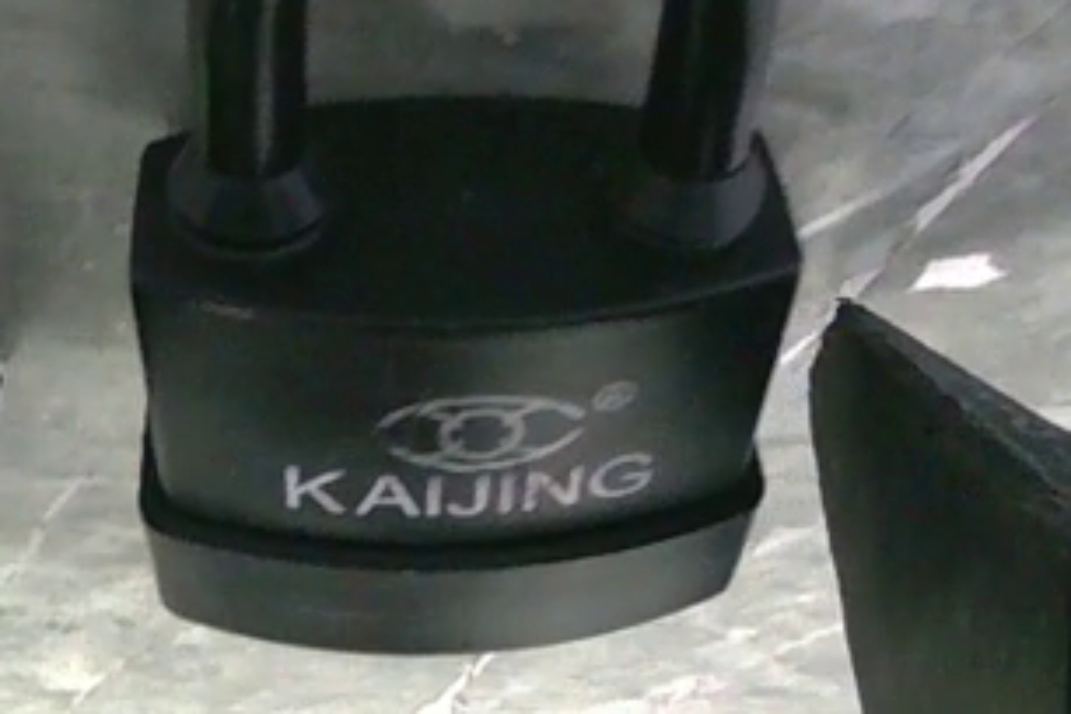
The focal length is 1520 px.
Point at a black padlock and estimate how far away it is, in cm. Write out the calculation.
Pixel: (456, 281)
Edge pixels: (141, 185), (778, 185)
Size in the image = 778 - 141 = 637 px
Actual size: about 5.1 cm
Depth = focal length * actual size / size in the image = 1520 * 5.1 / 637 = 12.2 cm
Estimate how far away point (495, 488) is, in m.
0.127
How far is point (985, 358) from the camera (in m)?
0.168
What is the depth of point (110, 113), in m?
0.129
